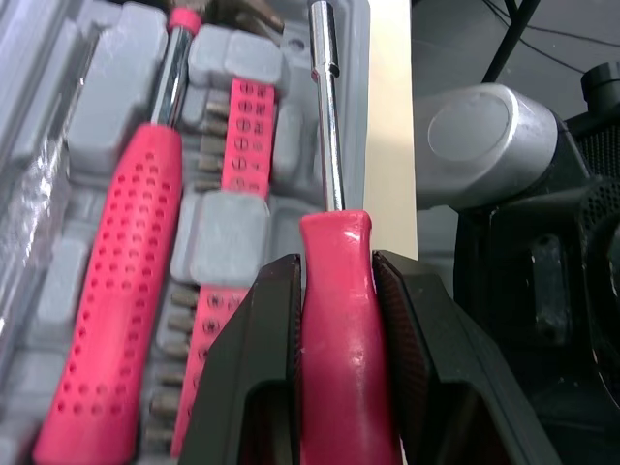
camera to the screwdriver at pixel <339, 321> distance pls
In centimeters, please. 8.0 cm
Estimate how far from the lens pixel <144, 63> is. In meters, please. 0.134 m
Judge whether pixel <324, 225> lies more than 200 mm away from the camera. no
